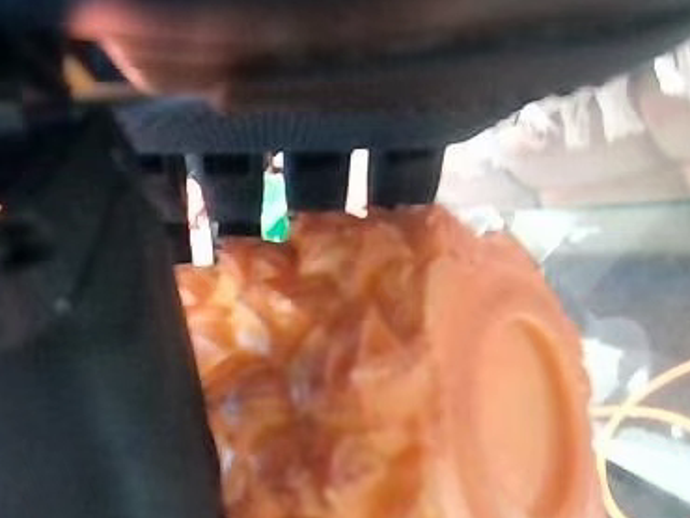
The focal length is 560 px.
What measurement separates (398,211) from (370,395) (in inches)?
1.33

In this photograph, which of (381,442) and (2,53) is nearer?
(2,53)

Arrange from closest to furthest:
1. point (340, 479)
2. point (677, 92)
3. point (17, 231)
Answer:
1. point (17, 231)
2. point (340, 479)
3. point (677, 92)

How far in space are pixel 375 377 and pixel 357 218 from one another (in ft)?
0.10

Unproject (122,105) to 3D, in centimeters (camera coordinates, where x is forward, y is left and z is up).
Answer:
(5.3, 2.2, 1.5)

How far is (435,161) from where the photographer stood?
10.3cm

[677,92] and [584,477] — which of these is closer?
[584,477]

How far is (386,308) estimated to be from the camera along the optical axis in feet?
0.28

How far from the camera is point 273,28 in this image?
4.8cm

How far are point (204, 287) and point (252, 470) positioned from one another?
0.03 metres

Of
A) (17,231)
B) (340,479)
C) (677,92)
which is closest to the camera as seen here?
(17,231)

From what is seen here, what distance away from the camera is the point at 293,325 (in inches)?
3.47

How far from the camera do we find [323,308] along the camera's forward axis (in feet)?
0.29

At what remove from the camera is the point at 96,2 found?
42 millimetres

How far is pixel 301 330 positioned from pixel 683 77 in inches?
19.26

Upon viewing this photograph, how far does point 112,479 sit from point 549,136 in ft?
2.14

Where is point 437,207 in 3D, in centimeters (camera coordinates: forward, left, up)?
(9.9, -1.5, 0.8)

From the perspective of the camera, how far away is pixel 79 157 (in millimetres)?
47

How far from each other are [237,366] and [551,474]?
0.05 metres

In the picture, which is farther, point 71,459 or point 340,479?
point 340,479

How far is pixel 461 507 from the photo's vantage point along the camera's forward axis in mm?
77

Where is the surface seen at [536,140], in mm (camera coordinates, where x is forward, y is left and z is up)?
(661, -202, 126)

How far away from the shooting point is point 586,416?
94 mm
